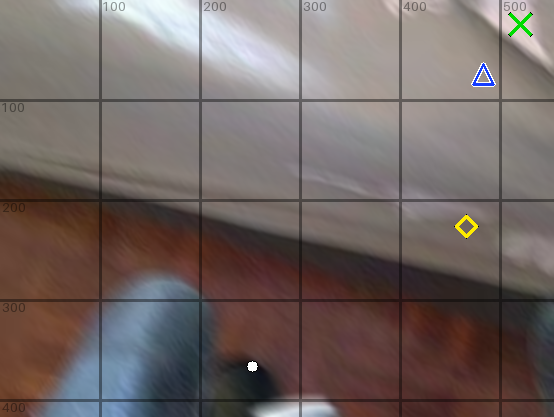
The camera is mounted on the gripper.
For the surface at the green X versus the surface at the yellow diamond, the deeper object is the surface at the yellow diamond.
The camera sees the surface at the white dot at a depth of 66.2 centimeters.
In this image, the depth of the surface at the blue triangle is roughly 22.7 centimeters.
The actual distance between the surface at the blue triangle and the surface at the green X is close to 1.8 centimeters.
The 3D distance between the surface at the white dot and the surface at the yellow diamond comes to 38.7 centimeters.
